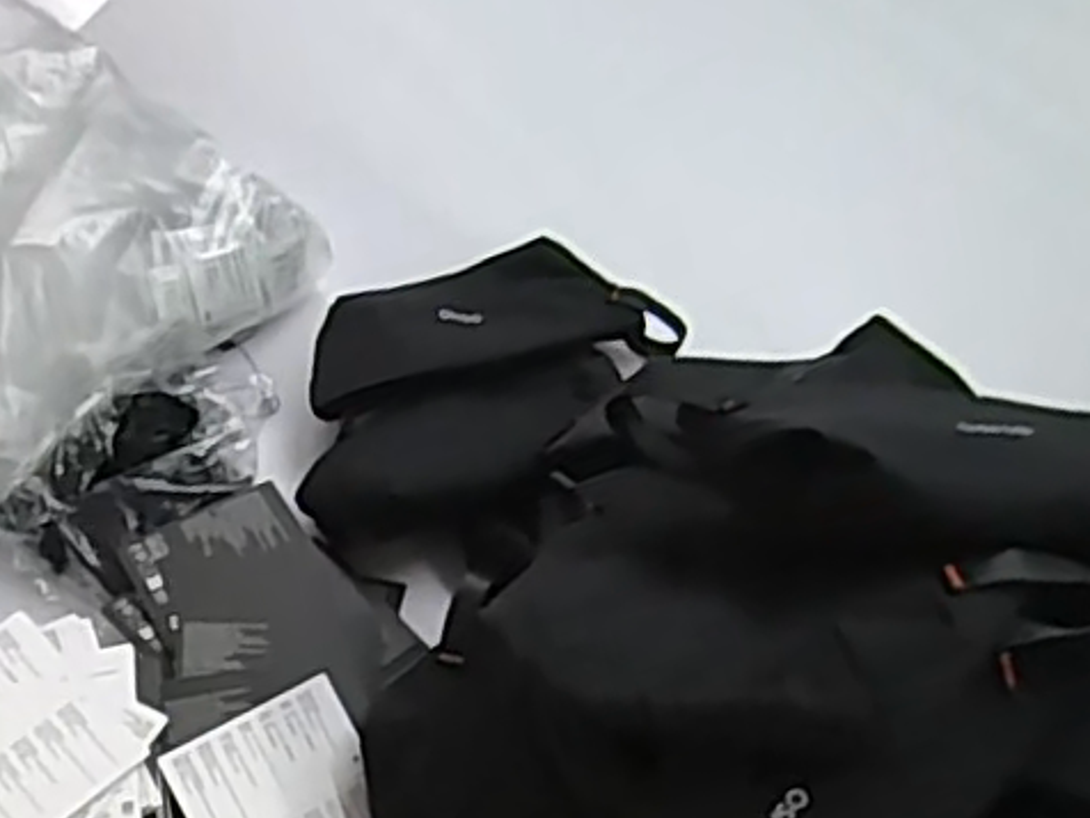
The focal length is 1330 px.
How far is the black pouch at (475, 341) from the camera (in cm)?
74.7
